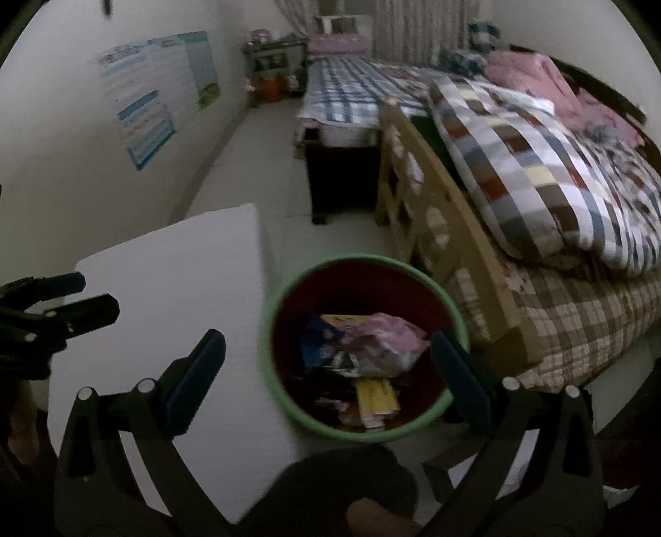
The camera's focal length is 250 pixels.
**In this picture, how far from the camera is the wooden bed rail near (433,231) (centimeters)?**
47.0

**What's the camera's distance to the green-rimmed bin near (364,261) (centimeters)?**
35.4

**Compute the norm of the vector from point (403,51) to point (270,198). Answer in centimeters.**
251.9

**Need to know the nearer one: the pink wrapper near (383,338) or the blue wrapper near (314,336).**
pink wrapper

**Would you say the dark bedside cabinet near (338,181) or point (270,198) is farther from the camera?**
point (270,198)

**How far is the pink wrapper near (383,338) to the yellow packet near (376,396) (centimeters)?**
9.2

